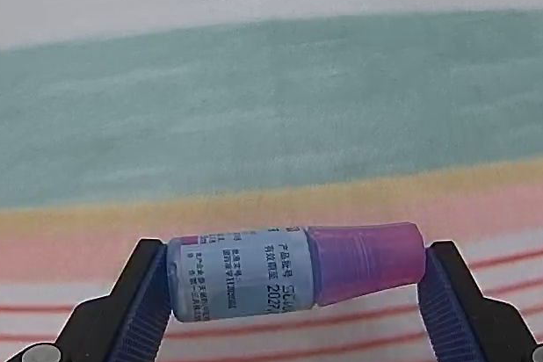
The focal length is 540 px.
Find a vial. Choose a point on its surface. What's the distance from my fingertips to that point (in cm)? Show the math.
Where the fingertips would meet: pixel (291, 258), depth ≈ 13.1 cm
Vial: pixel (259, 270), depth ≈ 11.0 cm
Forward = object depth - fingertip depth = 11.0 - 13.1 = -2.1 cm
Right of the fingertips ≈ -0.7 cm
Down from the fingertips ≈ -0.3 cm
Distance = √(forward² + right² + down²) = √((-2.1)² + (-0.7)² + (-0.3)²) = 2.2 cm
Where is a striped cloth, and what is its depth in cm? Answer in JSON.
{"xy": [20, 91], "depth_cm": 24.0}
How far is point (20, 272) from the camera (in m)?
0.202
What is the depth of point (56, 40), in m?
0.254
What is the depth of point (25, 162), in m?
0.225
